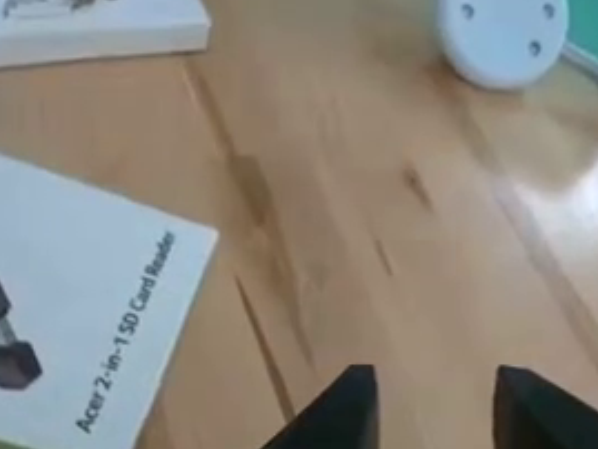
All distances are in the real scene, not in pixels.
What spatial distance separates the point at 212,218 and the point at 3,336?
82 mm

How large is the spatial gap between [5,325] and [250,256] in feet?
0.265

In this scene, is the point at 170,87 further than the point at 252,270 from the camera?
Yes

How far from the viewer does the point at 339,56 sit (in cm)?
32.6

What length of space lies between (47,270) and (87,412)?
4.4cm

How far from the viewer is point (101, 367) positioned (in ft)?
0.640

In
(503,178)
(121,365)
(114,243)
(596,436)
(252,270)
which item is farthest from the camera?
(503,178)

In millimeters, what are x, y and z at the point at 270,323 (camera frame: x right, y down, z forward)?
(-9, 32, 234)

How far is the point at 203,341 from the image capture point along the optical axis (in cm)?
22.4

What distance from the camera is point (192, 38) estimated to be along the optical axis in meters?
0.296

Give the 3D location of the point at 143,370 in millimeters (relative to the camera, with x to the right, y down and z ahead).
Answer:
(-41, 39, 198)

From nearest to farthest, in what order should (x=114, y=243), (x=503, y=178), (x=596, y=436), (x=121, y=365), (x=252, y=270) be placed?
(x=596, y=436), (x=121, y=365), (x=114, y=243), (x=252, y=270), (x=503, y=178)

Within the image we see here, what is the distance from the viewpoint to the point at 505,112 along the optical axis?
335mm

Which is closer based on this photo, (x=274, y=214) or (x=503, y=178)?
(x=274, y=214)

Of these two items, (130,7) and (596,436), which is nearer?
(596,436)

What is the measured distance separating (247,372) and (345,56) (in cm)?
16.3

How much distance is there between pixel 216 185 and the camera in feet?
0.864

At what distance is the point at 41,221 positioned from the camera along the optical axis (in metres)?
0.219

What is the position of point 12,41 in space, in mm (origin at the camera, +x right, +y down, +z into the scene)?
(-97, -62, 264)

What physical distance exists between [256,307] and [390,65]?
0.485ft

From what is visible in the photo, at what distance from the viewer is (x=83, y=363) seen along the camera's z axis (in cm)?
19.5

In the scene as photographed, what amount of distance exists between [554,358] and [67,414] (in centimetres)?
16.6

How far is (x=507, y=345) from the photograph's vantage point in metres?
0.252
